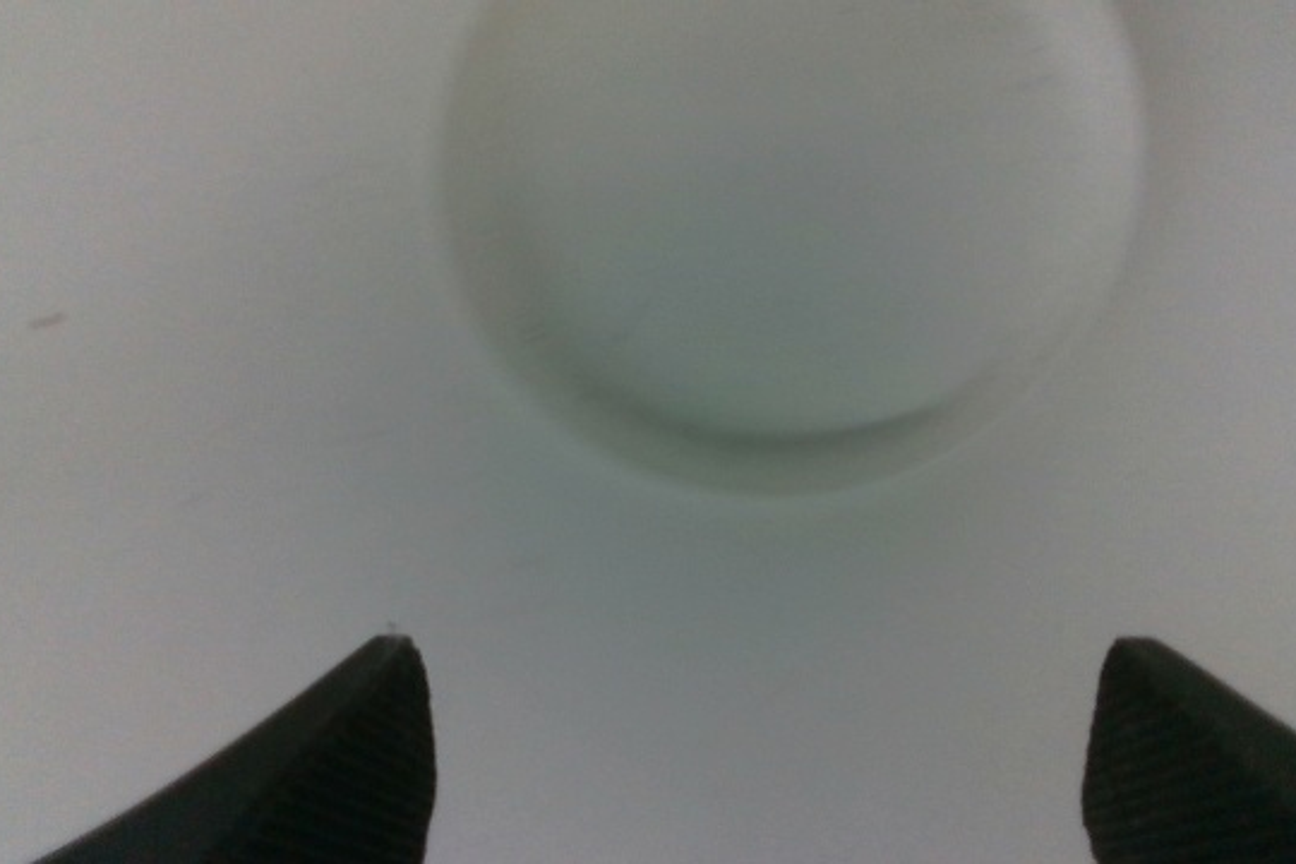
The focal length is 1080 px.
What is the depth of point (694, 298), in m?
0.295
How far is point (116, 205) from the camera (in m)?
0.306
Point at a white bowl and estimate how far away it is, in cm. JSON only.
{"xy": [790, 229], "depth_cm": 29.4}
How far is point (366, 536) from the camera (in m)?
0.291
